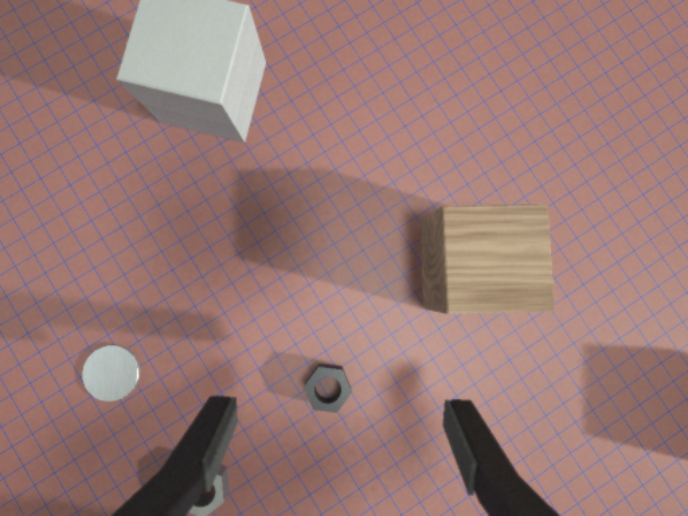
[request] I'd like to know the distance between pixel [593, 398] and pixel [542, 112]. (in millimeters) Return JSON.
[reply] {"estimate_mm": 121}
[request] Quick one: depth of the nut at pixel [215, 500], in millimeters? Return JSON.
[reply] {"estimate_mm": 148}
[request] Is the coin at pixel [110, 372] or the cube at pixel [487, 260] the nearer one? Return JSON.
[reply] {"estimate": "cube"}
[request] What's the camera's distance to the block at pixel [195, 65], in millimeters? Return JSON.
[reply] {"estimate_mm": 133}
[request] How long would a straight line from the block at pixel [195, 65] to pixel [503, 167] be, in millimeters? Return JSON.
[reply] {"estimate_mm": 125}
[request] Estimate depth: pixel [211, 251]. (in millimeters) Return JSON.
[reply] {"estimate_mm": 164}
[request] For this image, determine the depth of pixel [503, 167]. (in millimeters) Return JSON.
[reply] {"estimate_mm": 170}
